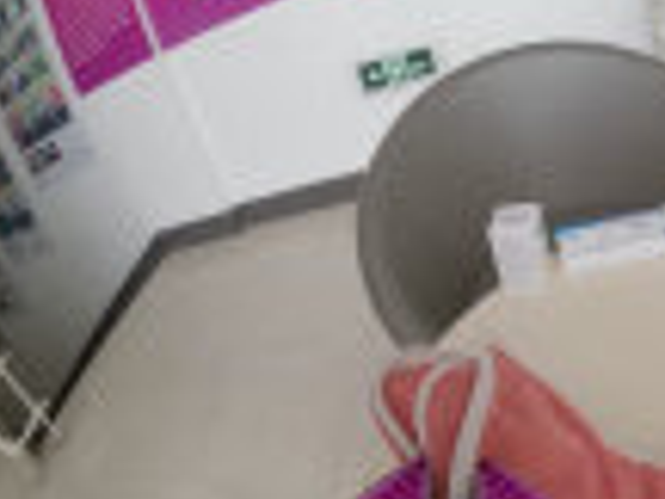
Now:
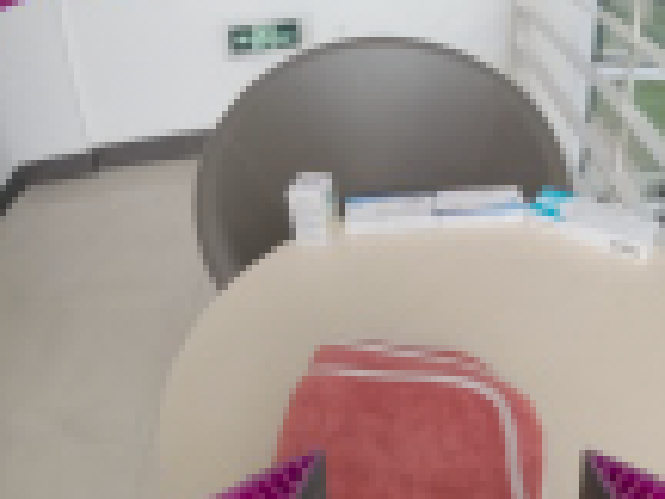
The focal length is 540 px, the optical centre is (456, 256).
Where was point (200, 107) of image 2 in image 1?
[345, 150]
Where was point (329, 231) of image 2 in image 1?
[546, 271]
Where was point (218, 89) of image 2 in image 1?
[361, 128]
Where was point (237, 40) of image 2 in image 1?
[367, 76]
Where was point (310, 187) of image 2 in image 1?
[516, 223]
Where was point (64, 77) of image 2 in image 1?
[191, 139]
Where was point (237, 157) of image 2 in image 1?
[397, 195]
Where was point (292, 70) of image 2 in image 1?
[440, 96]
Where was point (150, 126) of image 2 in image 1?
[294, 176]
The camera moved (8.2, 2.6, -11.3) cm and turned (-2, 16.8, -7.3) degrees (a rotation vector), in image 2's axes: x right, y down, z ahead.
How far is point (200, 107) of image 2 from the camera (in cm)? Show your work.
Match in image 1: (345, 150)
Lens distortion: too large to triangulate
Depth by eye ≈ 237.5 cm
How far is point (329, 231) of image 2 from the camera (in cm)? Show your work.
Match in image 1: (546, 271)
Lens distortion: small
Without the rotation = (546, 271) rotated by (2, -16.8, 7.3) degrees = (385, 253)
Parallax in x = 385 - 329 = 56 px
Pixels from centre = 385 - 456 = -71 px
Depth = (focal length * move right - pixels from centre * move ahead) / parallax = (540 * 8.2 - (-71) * (-11.3)) / 56 = (4428 - 802.3) / 56 = 3625.7 / 56 = 64.7 cm
